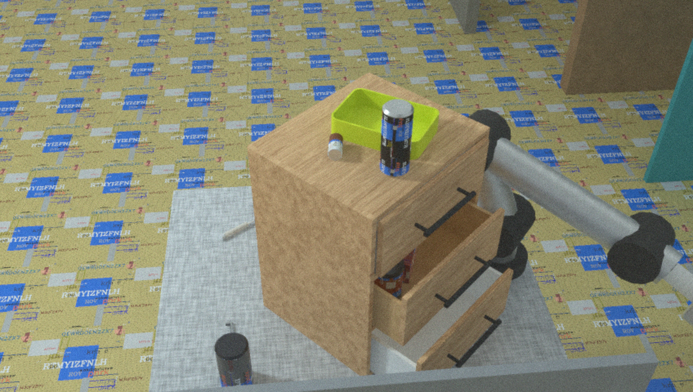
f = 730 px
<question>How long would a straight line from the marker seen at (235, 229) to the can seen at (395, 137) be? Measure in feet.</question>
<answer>2.3 ft</answer>
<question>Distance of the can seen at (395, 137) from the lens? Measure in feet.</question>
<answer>4.0 ft</answer>
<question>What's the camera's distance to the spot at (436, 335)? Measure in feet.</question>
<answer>5.1 ft</answer>
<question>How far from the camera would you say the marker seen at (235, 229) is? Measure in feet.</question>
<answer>5.9 ft</answer>
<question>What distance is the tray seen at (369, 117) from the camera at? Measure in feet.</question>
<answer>4.7 ft</answer>
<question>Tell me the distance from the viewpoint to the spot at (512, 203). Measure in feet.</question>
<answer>5.3 ft</answer>
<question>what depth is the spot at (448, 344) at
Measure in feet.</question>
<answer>4.6 ft</answer>
